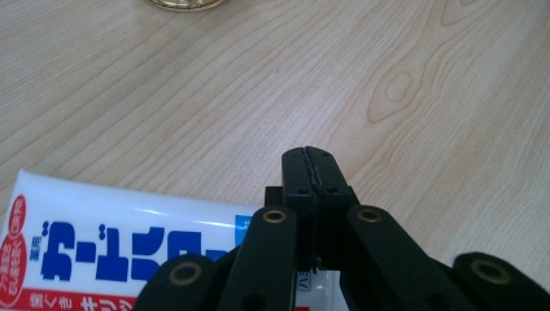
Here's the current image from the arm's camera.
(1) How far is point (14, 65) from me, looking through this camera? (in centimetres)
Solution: 15.0
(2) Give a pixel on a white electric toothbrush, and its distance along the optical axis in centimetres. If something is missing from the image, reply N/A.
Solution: N/A
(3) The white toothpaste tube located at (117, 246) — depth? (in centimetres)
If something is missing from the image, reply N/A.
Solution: 11.0
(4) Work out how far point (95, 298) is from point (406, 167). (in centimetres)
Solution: 15.1
